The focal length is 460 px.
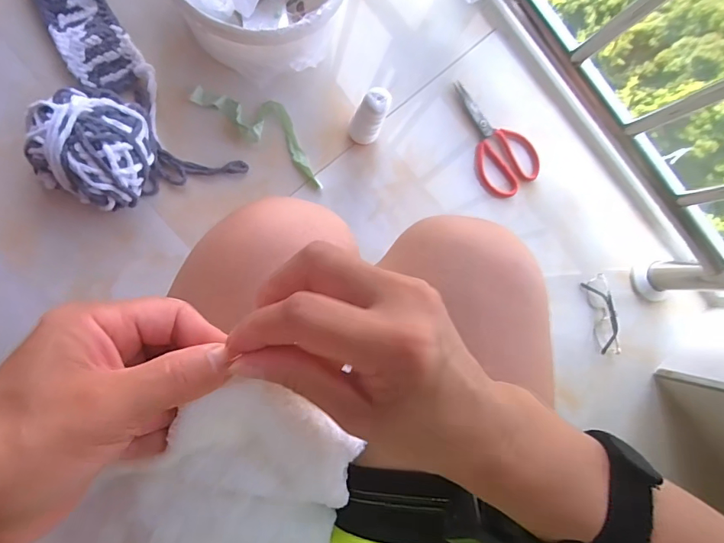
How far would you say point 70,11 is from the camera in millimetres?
595

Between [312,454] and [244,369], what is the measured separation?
78 millimetres

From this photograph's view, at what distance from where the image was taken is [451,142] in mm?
952

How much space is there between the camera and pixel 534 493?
0.194 meters

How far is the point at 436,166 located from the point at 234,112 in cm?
50.3

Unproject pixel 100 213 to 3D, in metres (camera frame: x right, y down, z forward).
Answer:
(-0.360, -0.079, 0.628)

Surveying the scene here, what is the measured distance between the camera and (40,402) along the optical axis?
0.157m

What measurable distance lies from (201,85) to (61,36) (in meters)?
0.179

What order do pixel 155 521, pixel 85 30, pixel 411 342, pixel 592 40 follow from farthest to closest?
pixel 85 30, pixel 592 40, pixel 155 521, pixel 411 342

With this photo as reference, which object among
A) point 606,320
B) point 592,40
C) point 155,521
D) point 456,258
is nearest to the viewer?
point 155,521

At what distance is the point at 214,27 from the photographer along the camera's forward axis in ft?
1.712

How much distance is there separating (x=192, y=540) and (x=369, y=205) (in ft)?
1.708

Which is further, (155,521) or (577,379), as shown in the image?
(577,379)

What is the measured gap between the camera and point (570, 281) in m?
0.729

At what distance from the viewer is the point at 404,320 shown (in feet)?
0.549

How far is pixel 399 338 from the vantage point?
16.3 cm

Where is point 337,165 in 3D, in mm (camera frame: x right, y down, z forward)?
(-35, -157, 670)

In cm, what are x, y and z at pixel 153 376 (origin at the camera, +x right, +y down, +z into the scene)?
(-7.9, 4.0, 17.2)

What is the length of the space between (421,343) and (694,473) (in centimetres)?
98.5

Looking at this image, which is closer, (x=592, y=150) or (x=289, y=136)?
(x=289, y=136)

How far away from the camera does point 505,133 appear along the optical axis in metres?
0.698

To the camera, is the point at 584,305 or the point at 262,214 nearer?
the point at 262,214

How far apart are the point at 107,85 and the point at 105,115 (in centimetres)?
9.6
